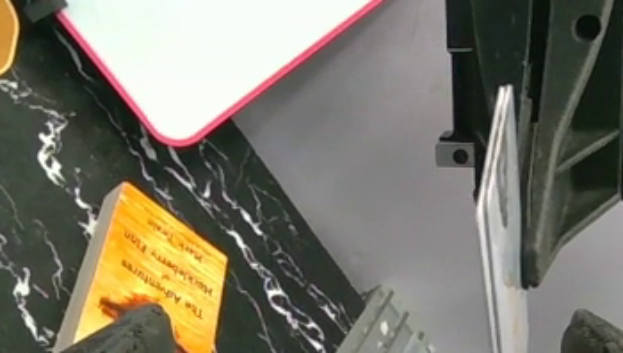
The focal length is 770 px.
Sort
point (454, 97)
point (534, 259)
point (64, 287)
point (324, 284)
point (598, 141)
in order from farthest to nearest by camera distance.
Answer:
point (324, 284) → point (64, 287) → point (454, 97) → point (598, 141) → point (534, 259)

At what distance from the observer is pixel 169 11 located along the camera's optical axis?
0.634 metres

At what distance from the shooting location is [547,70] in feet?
0.754

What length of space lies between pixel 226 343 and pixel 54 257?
0.502ft

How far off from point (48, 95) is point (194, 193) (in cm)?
14.3

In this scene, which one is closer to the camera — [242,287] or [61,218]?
[61,218]

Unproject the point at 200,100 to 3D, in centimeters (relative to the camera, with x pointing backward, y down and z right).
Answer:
(-63.6, -6.0, -8.8)

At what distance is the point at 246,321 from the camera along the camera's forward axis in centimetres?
63.6

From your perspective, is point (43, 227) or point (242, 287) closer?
point (43, 227)

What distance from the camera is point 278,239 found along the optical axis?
736mm

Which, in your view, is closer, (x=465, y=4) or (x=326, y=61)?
(x=465, y=4)

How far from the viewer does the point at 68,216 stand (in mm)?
552

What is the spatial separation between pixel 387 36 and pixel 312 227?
218mm

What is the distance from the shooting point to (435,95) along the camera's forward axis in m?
0.738

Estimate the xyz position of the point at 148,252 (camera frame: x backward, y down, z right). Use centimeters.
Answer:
(-56.1, 5.5, -11.6)

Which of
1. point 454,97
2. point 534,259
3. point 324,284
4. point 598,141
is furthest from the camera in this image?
point 324,284

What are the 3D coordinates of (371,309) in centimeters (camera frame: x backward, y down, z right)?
(-79.3, 13.8, 6.3)

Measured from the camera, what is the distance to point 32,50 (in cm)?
61.4

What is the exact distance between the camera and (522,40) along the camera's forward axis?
238mm

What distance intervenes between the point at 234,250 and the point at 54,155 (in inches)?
6.92

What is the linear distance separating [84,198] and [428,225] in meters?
0.359

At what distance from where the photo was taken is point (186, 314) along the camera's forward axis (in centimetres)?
55.6

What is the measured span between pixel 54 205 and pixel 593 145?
405mm
